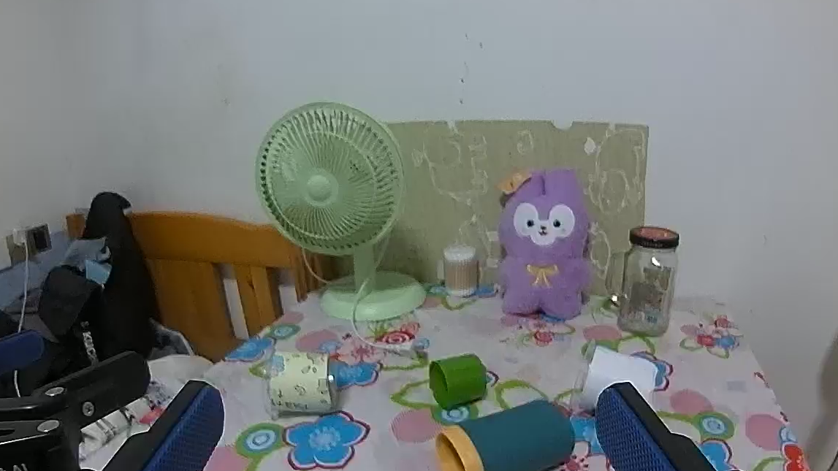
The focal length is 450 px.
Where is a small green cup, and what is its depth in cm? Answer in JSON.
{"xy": [457, 380], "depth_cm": 44.5}
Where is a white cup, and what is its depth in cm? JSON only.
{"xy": [620, 371], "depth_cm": 39.0}
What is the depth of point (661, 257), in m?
0.528
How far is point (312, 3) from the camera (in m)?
0.720
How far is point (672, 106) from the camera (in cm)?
58.3
